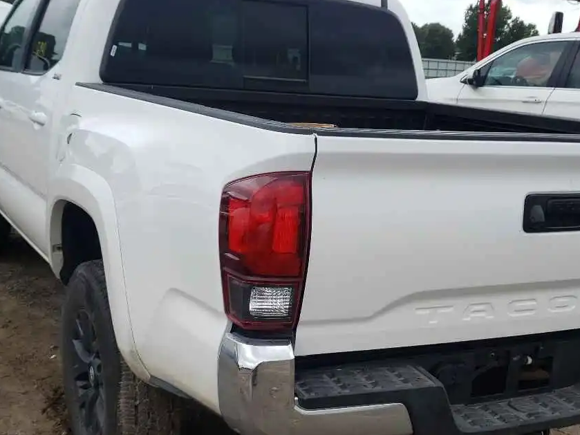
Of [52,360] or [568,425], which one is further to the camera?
[52,360]

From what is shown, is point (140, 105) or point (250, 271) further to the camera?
point (140, 105)

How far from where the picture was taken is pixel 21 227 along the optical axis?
14.2 ft

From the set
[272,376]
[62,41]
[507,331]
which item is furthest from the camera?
[62,41]

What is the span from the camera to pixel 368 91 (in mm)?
4373

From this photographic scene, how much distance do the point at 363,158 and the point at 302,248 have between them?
29 centimetres

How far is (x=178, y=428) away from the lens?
9.50 feet

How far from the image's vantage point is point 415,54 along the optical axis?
4554 millimetres

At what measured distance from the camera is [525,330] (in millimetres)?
2536

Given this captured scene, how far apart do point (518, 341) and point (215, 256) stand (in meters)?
1.05

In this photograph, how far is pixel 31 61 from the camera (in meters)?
4.31

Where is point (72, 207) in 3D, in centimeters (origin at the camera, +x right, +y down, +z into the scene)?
(-90, -4, 342)

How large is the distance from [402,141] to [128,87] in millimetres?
1887

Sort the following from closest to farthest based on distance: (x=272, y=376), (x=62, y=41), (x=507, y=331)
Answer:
(x=272, y=376) → (x=507, y=331) → (x=62, y=41)

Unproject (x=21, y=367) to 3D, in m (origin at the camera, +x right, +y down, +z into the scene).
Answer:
(-1.40, 0.79, 4.24)

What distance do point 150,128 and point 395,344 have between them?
1078 millimetres

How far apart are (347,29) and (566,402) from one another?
239cm

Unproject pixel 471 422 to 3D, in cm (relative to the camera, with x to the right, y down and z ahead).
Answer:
(56, 63, 242)

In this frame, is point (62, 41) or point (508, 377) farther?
point (62, 41)

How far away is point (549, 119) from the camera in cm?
371

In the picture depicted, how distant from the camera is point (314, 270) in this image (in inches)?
84.7

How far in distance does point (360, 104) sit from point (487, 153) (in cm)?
203

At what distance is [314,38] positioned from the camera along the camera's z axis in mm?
4171
